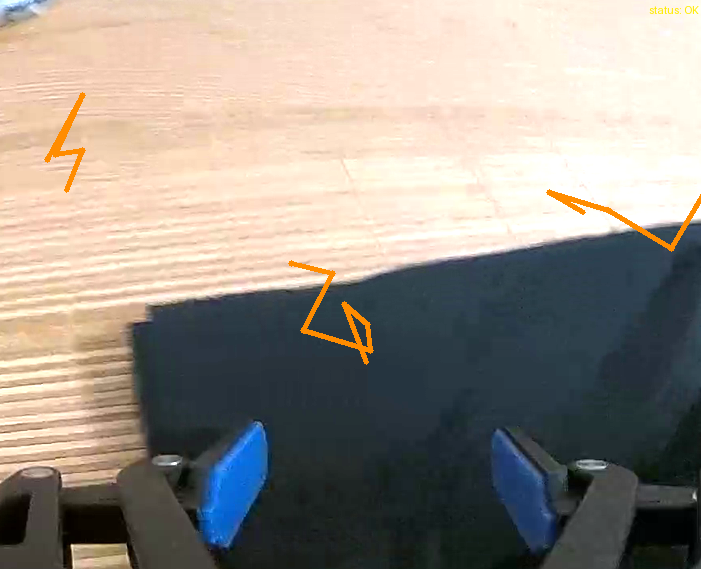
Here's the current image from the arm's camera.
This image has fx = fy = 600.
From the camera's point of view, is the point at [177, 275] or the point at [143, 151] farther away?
The farther one is the point at [143, 151].
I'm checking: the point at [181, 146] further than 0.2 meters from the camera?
yes
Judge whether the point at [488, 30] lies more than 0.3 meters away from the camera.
yes
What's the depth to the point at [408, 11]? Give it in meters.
0.457 meters, roughly.
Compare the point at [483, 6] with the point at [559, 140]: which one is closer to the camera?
The point at [559, 140], it seems.
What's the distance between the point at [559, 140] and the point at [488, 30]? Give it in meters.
About 0.153 meters, straight-line.
